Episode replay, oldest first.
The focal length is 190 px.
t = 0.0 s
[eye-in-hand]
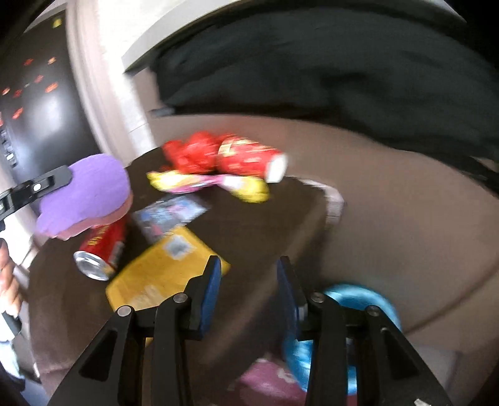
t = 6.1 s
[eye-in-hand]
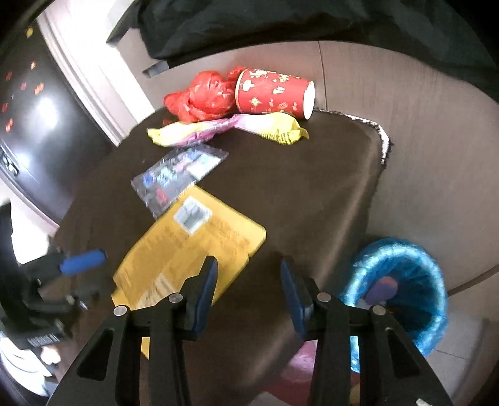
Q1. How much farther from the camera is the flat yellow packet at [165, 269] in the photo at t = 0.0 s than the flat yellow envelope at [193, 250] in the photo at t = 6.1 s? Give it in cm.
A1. 6.1 cm

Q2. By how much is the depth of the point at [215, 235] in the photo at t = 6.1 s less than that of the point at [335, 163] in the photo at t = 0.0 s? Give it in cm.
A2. 10.7 cm

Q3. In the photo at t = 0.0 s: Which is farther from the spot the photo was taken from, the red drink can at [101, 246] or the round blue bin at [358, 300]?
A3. The round blue bin

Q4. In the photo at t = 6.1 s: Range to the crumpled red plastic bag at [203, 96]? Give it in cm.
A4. 21.6 cm

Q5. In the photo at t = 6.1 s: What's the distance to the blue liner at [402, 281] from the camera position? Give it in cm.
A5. 31.8 cm

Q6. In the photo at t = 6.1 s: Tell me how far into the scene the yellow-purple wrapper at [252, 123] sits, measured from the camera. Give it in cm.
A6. 20.9 cm

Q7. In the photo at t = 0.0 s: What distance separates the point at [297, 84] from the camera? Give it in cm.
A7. 18.1 cm

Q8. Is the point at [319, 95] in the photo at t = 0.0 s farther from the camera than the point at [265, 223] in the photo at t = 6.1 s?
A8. Yes

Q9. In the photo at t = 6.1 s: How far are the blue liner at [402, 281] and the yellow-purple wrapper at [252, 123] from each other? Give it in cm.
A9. 45.3 cm

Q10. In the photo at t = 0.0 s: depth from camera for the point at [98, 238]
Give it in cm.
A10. 19.1 cm

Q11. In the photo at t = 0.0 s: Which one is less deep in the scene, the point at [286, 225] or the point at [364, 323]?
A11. The point at [364, 323]

